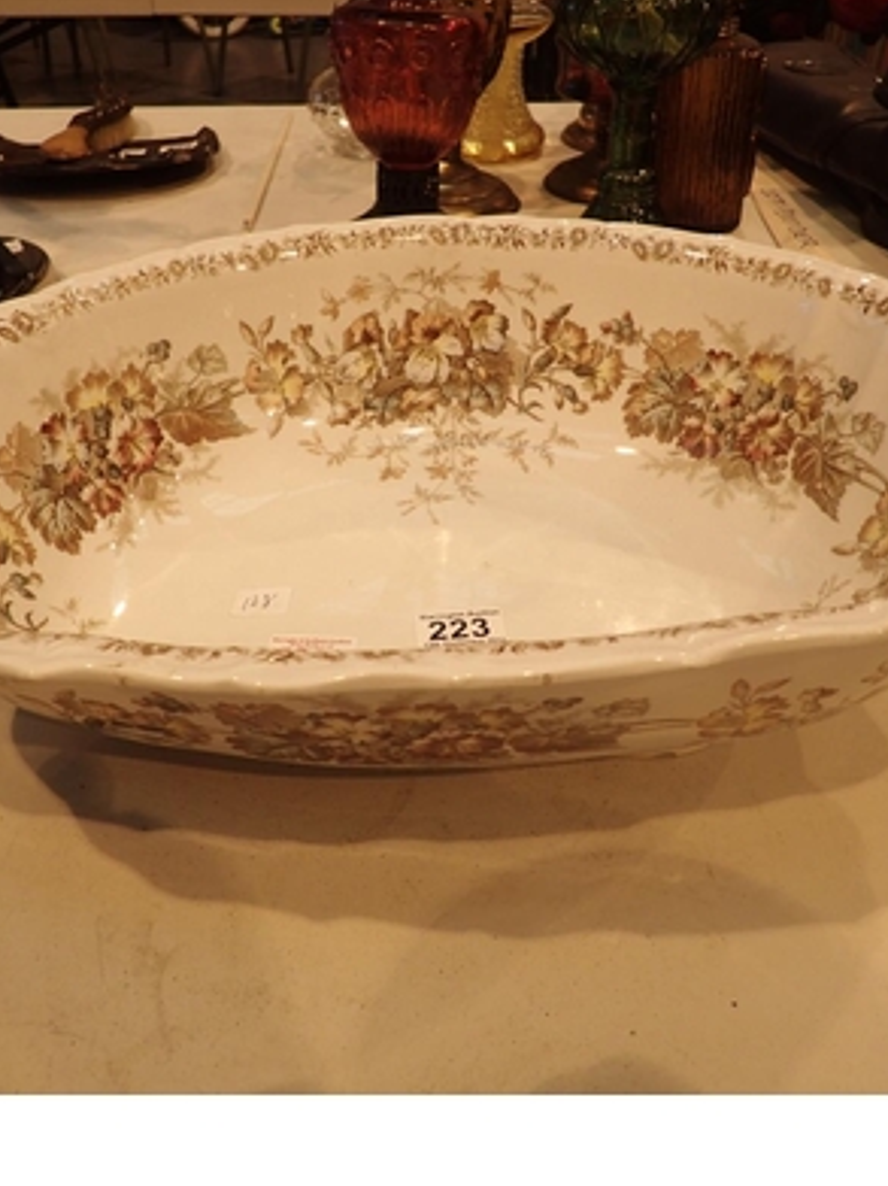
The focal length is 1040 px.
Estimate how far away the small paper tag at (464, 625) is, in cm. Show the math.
Edge pixels: (418, 630), (497, 624)
Physical size ≈ 4.1 cm
Apparent size = √((497 - 418)² + (630 - 624)²) = 79 px
Distance from the camera = focal length · physical size / apparent size = 1040 · 4.1 / 79 = 54.0 cm
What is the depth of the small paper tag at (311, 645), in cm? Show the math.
Edge pixels: (268, 643), (354, 645)
Physical size ≈ 4.3 cm
Apparent size = √((354 - 268)² + (645 - 643)²) = 86 px
Distance from the camera = focal length · physical size / apparent size = 1040 · 4.3 / 86 = 52.0 cm
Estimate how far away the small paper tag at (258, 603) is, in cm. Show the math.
Edge pixels: (234, 604), (290, 599)
Physical size ≈ 2.9 cm
Apparent size = √((290 - 234)² + (604 - 599)²) = 56 px
Distance from the camera = focal length · physical size / apparent size = 1040 · 2.9 / 56 = 53.9 cm
